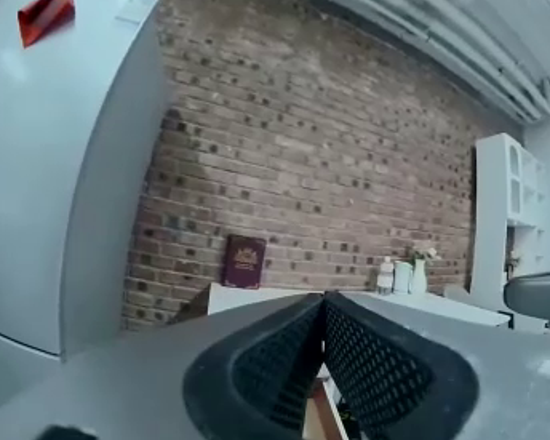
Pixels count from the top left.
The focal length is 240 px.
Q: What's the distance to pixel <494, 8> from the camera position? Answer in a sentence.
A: From the viewpoint of this photo, pixel <494, 8> is 94.8 centimetres away.
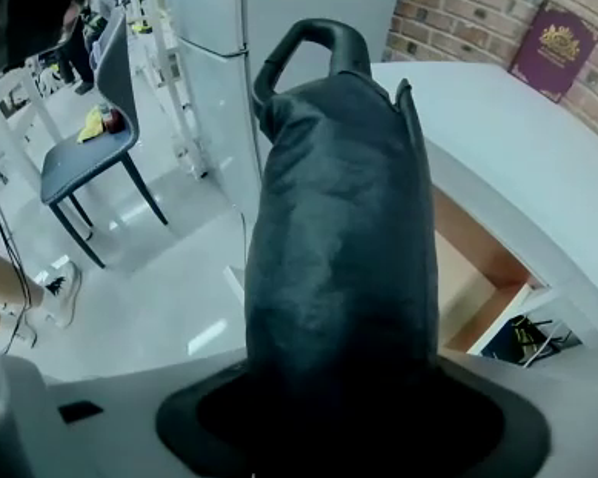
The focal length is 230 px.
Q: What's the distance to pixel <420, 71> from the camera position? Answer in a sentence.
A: From the viewpoint of this photo, pixel <420, 71> is 25.2 centimetres away.
